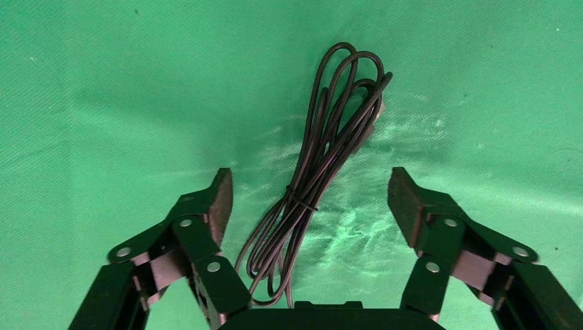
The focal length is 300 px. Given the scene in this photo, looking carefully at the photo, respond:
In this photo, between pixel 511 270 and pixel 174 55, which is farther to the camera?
pixel 174 55

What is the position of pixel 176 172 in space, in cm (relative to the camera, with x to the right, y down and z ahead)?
(-6.4, 0.2, 16.2)

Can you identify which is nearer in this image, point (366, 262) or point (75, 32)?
point (75, 32)

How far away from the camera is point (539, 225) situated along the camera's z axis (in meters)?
0.187

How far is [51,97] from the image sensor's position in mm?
147

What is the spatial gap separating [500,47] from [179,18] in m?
0.160

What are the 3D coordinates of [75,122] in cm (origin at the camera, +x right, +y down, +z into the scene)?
(-11.1, -2.4, 15.2)

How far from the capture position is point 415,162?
0.168 meters

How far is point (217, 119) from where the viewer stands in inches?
6.11

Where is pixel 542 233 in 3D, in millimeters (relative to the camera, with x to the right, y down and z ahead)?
(158, 41, 189)

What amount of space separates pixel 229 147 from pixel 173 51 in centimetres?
5.3

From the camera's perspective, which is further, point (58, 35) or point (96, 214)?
point (96, 214)

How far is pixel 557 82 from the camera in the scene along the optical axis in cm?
15.9

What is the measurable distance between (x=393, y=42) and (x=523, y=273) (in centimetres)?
11.3

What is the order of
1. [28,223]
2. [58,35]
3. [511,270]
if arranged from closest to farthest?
[511,270], [58,35], [28,223]

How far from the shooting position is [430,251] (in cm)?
9.5

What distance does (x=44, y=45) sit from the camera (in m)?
0.140

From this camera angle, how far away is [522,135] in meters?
0.168

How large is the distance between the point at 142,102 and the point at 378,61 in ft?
0.390

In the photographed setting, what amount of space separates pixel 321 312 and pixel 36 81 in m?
0.170

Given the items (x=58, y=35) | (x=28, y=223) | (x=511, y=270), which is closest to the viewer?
(x=511, y=270)

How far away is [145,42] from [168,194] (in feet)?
0.257

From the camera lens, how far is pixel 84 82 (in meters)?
0.146
